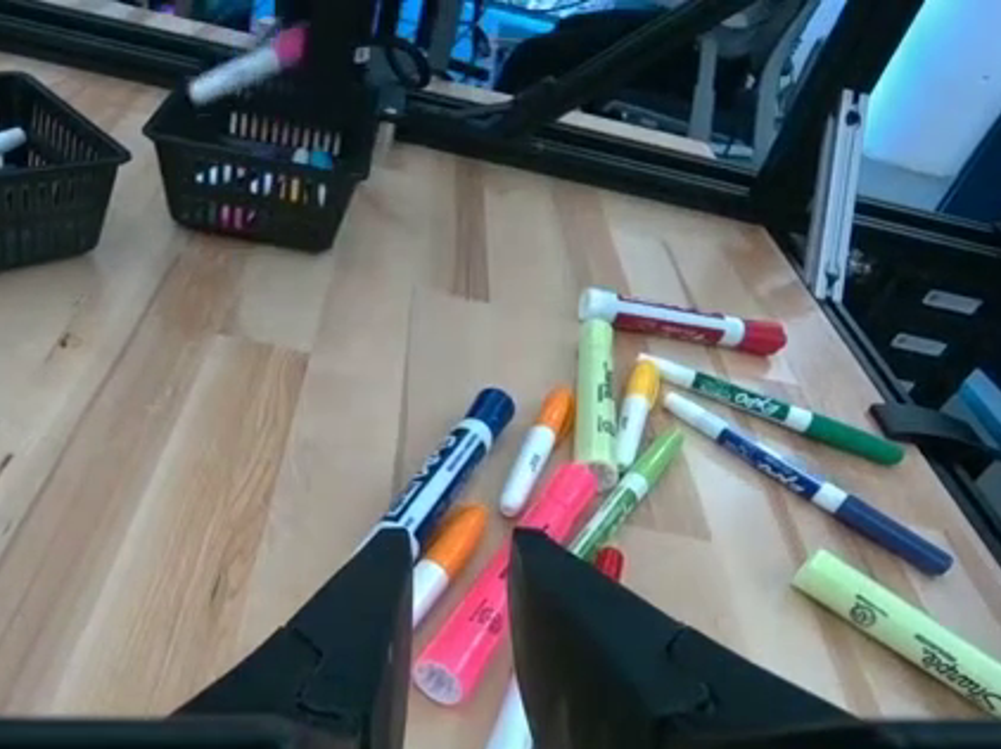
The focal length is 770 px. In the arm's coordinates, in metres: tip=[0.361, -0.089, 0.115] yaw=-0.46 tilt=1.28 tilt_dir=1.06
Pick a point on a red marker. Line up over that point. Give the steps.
Red marker: pixel (755, 335)
Where the gripper would land: below the picture
Error right in the picture: about 0.211 m
Error up in the picture: about 0.300 m
Picture right, in the arm's axes = (cos(yaw), sin(yaw)) = (cos(-0.46), sin(-0.46)) = (0.896, -0.444)
Picture up, in the arm's axes = (-sin(yaw), cos(yaw)) = (0.444, 0.896)
Move = error right * picture right + error up * picture up = 0.211 * (0.896, -0.444) + 0.300 * (0.444, 0.896) = (0.322, 0.175) m
Target = tip + move = (0.361, -0.089) + (0.322, 0.175) = (0.683, 0.086) m
Distance to move = sqrt(0.322^2 + 0.175^2) = 0.366 m
Lined up before the move (within 0.02 m)? 0.366 >= 0.02, so no
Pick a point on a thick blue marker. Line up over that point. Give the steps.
Thick blue marker: pixel (845, 506)
Where the gripper would land: below the picture
Error right in the picture: about 0.207 m
Error up in the picture: about 0.171 m
Picture right, in the arm's axes = (cos(yaw), sin(yaw)) = (cos(-0.46), sin(-0.46)) = (0.896, -0.444)
Picture up, in the arm's axes = (-sin(yaw), cos(yaw)) = (0.444, 0.896)
Move = error right * picture right + error up * picture up = 0.207 * (0.896, -0.444) + 0.171 * (0.444, 0.896) = (0.261, 0.061) m
Target = tip + move = (0.361, -0.089) + (0.261, 0.061) = (0.622, -0.028) m
Distance to move = sqrt(0.261^2 + 0.061^2) = 0.268 m
Lined up before the move (within 0.02 m)? 0.268 >= 0.02, so no
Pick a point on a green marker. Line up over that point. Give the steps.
Green marker: pixel (812, 425)
Where the gripper would land: below the picture
Error right in the picture: about 0.217 m
Error up in the picture: about 0.228 m
Picture right, in the arm's axes = (cos(yaw), sin(yaw)) = (cos(-0.46), sin(-0.46)) = (0.896, -0.444)
Picture up, in the arm's axes = (-sin(yaw), cos(yaw)) = (0.444, 0.896)
Move = error right * picture right + error up * picture up = 0.217 * (0.896, -0.444) + 0.228 * (0.444, 0.896) = (0.296, 0.108) m
Target = tip + move = (0.361, -0.089) + (0.296, 0.108) = (0.657, 0.019) m
Distance to move = sqrt(0.296^2 + 0.108^2) = 0.315 m
Lined up before the move (within 0.02 m)? 0.315 >= 0.02, so no
